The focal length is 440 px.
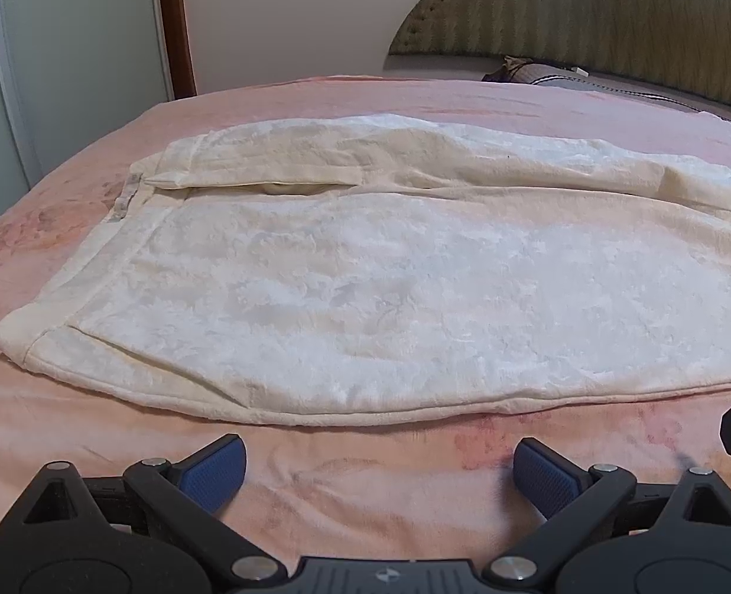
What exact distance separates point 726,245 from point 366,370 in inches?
11.99

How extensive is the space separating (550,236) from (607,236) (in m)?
0.04

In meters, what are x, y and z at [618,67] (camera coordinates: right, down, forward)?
(0.930, -0.895, 1.297)

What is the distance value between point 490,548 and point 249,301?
155 millimetres

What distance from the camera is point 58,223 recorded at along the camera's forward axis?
12.04 inches

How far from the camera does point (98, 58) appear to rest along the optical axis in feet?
3.28

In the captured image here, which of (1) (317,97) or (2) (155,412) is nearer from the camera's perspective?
(2) (155,412)

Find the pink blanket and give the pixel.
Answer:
(96, 471)

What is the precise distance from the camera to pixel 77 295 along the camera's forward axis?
0.728ft

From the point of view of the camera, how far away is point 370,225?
0.27 meters

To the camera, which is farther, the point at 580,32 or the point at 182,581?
the point at 580,32

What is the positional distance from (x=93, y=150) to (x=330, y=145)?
0.36 m

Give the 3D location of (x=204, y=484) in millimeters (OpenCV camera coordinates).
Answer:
(-46, 51, 110)

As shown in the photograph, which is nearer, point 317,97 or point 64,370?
point 64,370

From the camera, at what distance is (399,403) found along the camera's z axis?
0.16 meters

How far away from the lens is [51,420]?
0.16 meters

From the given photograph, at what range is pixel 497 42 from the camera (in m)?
1.31

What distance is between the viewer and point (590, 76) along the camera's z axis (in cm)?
123.2
